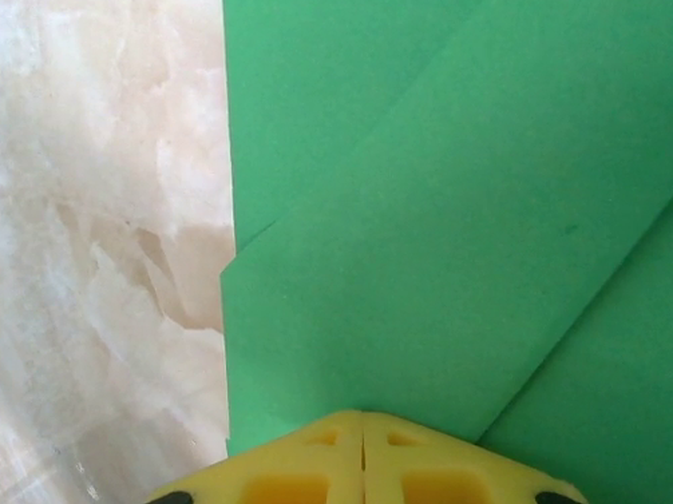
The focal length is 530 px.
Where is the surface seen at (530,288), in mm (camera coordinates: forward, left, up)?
(65, -25, -5)

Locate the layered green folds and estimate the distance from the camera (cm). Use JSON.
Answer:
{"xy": [499, 178], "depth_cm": 6.4}

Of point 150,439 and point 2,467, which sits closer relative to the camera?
point 150,439

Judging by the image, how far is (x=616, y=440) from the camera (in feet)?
0.213

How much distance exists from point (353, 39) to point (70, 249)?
106mm

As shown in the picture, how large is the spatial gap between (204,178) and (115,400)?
0.278 ft

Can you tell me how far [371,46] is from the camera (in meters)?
0.070

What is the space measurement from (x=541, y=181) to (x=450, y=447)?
40 mm

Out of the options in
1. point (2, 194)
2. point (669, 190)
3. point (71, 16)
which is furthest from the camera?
point (2, 194)

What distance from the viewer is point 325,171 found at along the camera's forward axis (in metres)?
0.080

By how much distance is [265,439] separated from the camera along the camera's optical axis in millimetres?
109

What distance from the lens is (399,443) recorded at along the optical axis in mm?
80

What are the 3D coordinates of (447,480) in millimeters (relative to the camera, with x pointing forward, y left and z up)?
(71, -15, -31)

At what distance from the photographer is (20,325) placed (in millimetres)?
181

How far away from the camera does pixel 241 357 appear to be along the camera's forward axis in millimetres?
107

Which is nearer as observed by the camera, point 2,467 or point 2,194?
point 2,194

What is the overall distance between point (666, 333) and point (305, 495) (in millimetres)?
50

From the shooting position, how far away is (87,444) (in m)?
0.174
